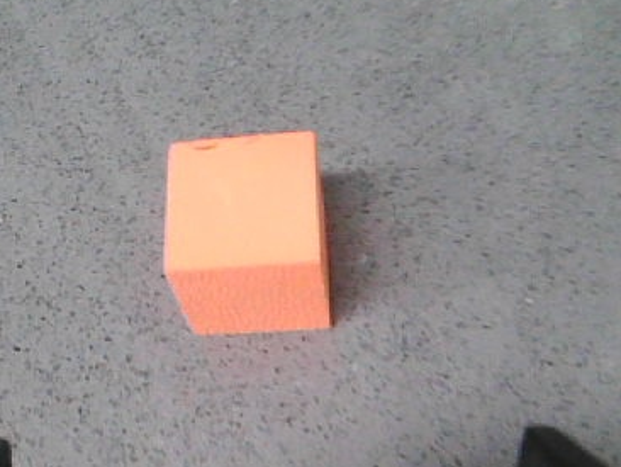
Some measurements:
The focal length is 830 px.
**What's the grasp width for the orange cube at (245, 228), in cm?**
6.0 cm.

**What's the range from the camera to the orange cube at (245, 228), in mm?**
315 mm.

